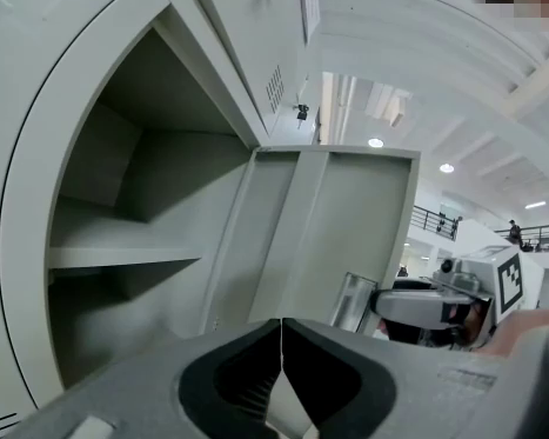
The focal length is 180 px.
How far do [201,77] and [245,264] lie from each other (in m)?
0.26

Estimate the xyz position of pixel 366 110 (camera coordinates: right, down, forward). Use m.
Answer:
(2.437, -3.021, 4.093)

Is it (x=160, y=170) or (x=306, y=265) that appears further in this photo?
(x=160, y=170)

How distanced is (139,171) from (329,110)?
5.27 metres

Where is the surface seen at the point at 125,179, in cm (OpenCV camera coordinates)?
(-41.6, -11.7, 41.4)

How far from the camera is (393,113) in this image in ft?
12.11

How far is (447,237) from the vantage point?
4795 millimetres

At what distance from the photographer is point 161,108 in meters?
0.28

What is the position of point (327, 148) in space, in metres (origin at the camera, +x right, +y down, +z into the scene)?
(0.073, -0.100, 0.234)

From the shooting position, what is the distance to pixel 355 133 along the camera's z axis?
195.89 inches

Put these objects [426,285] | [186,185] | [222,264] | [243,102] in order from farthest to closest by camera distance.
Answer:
[186,185] → [222,264] → [243,102] → [426,285]

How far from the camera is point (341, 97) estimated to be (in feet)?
12.90

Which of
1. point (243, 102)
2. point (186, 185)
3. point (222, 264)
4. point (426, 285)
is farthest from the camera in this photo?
point (186, 185)

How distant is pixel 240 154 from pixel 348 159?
0.20m

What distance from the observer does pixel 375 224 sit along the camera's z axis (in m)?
0.18

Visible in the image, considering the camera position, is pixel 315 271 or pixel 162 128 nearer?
pixel 315 271

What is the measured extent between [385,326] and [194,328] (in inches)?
13.30

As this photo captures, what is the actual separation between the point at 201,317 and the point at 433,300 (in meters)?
0.36

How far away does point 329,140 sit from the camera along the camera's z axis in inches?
224.91

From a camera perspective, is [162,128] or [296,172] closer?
[296,172]

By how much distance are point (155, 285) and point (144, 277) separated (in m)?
0.04

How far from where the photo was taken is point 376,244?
0.17m

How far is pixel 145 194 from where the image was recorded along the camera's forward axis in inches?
15.09
